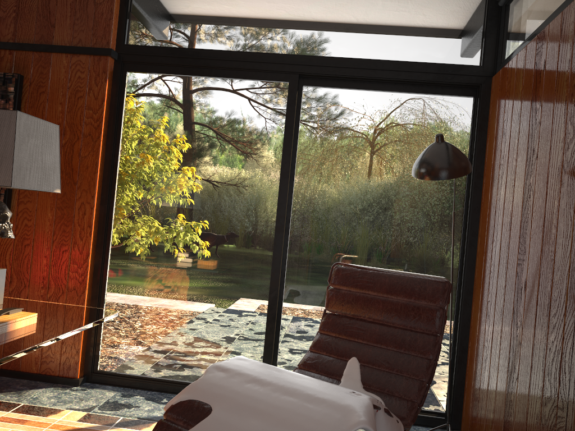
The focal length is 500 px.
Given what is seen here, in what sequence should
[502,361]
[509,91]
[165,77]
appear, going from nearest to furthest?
[502,361] → [509,91] → [165,77]

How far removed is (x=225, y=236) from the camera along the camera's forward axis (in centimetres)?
291

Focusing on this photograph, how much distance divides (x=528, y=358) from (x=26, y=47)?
3099 millimetres

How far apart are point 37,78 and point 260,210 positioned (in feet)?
5.06

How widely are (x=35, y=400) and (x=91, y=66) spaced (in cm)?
188

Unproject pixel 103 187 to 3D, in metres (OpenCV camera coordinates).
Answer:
(-1.10, -0.17, 2.97)

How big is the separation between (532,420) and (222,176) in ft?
6.39

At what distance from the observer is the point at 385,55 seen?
2.84 metres

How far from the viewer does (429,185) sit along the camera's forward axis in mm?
2848

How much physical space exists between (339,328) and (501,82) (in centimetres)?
152

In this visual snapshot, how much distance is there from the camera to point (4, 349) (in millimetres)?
1381

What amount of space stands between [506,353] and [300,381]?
107cm

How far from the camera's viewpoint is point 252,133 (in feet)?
9.54

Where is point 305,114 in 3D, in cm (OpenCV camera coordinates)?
(11, -59, 292)

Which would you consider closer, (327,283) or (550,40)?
(550,40)

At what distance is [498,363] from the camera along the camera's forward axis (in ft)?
7.39

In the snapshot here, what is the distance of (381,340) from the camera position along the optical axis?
2197 millimetres

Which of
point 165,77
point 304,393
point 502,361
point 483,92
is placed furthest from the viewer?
point 165,77

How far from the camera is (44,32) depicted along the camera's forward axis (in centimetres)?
296

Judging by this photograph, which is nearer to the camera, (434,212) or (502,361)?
(502,361)

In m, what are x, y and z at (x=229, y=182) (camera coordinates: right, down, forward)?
(-0.34, -0.19, 2.91)

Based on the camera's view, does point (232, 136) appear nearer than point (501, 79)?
No

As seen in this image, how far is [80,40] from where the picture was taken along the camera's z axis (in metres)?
2.94
